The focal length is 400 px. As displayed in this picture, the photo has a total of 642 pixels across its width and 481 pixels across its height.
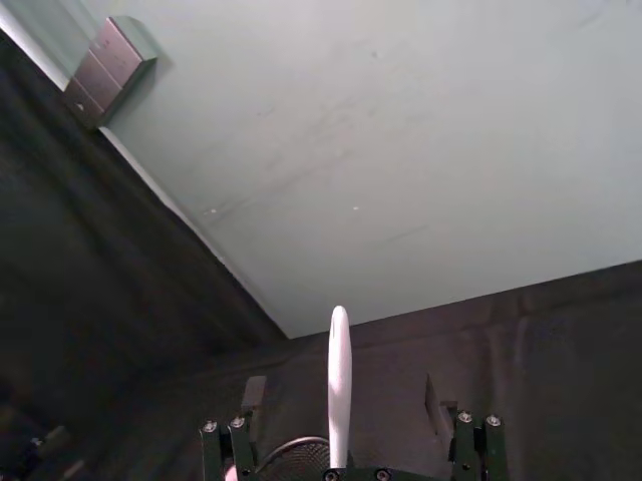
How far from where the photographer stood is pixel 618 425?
0.236 meters

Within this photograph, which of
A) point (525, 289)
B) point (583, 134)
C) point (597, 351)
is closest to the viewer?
point (597, 351)

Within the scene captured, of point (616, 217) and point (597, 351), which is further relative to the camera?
point (616, 217)

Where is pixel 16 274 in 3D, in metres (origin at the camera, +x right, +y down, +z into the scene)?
(-0.602, 0.065, 0.775)

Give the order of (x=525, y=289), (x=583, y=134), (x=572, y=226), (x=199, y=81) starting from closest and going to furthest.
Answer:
(x=525, y=289)
(x=583, y=134)
(x=572, y=226)
(x=199, y=81)

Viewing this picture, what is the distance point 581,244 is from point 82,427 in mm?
991

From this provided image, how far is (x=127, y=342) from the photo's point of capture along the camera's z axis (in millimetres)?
882

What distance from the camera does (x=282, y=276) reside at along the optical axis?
0.942 meters

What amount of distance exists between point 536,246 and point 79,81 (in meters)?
0.907

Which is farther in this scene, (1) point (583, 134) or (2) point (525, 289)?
(1) point (583, 134)

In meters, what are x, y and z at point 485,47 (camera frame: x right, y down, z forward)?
(0.220, -0.259, 0.524)

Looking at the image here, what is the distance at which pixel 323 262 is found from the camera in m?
0.865

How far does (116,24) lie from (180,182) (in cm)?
32.7

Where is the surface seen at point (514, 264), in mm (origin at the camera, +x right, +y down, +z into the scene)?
(344, 41, 699)

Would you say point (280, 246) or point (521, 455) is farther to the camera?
point (280, 246)

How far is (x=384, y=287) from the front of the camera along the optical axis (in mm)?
842

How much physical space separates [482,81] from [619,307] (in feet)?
1.228

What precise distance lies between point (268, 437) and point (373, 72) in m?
0.518

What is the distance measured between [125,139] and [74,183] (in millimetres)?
143

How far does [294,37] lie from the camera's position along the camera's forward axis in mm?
610

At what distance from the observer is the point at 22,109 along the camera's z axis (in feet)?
2.604

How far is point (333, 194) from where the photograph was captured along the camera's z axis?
0.754m

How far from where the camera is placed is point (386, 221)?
2.445 ft
